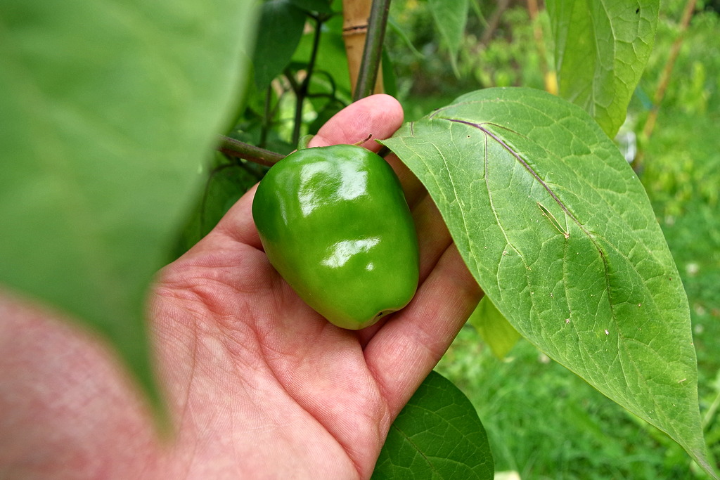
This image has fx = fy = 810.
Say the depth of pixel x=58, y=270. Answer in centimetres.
Pixel x=58, y=270 sits about 14.1 cm away.
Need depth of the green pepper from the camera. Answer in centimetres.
About 26.0 cm.
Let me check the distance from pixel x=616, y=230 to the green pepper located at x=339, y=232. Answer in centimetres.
My estimate is 8.7 cm.
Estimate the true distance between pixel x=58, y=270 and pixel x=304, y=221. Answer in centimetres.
~12.4 cm
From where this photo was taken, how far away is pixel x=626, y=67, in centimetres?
That's 27.5 cm.
